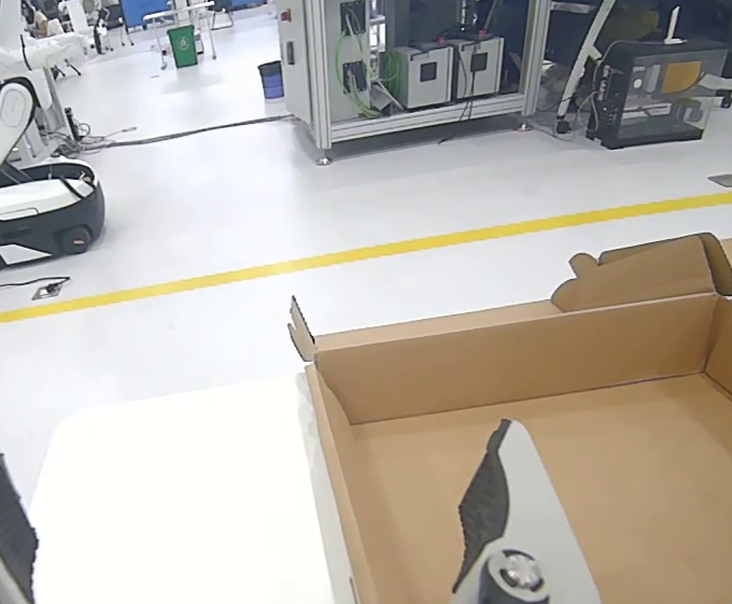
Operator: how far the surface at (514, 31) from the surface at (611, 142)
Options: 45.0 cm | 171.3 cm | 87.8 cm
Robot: 87.8 cm
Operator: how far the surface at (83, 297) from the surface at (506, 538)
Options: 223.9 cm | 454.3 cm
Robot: 223.9 cm
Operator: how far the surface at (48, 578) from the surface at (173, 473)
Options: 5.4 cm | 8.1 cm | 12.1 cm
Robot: 12.1 cm
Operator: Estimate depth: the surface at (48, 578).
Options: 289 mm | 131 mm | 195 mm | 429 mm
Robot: 289 mm
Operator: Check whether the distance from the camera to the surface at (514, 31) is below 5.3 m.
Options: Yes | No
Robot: Yes
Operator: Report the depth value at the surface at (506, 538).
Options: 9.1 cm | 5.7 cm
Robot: 9.1 cm
